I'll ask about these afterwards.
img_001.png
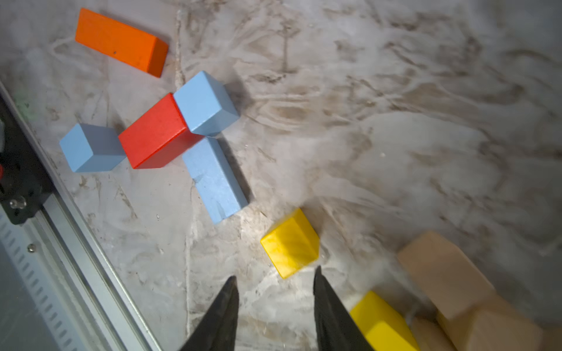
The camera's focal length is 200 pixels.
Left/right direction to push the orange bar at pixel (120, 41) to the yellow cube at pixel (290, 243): right.
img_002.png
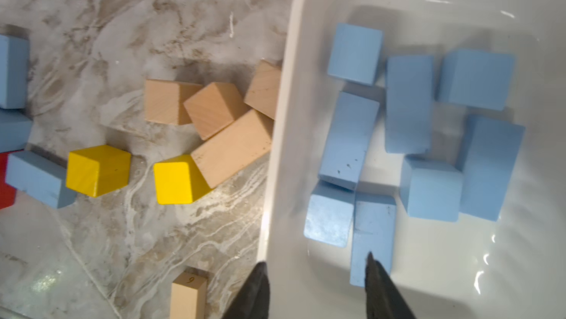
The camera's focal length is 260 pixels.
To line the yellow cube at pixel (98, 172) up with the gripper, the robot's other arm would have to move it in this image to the right.
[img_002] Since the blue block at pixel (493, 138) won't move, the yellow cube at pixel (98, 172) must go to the right in the image to meet it.
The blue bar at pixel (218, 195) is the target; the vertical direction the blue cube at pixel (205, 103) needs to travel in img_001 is down.
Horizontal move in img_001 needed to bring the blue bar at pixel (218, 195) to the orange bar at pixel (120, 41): left.
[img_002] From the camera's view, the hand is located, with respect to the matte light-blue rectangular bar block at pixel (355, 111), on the left.
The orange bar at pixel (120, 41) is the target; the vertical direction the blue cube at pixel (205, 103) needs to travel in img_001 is up.
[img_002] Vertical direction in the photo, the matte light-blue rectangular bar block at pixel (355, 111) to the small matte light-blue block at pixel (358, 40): up.
